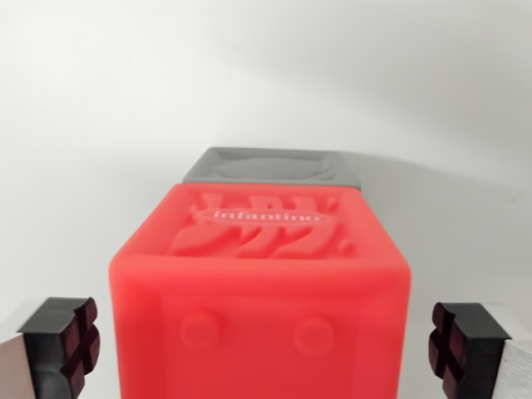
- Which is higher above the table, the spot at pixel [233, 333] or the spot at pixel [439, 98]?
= spot at pixel [233, 333]
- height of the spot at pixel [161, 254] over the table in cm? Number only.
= 9.5
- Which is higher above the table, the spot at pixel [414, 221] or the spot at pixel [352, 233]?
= spot at pixel [352, 233]
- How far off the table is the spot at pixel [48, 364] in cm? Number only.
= 9.4
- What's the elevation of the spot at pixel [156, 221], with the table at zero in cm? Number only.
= 8.0
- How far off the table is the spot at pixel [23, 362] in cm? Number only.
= 9.5
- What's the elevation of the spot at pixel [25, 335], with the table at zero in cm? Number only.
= 9.3
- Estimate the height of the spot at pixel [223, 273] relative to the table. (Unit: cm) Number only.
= 9.9
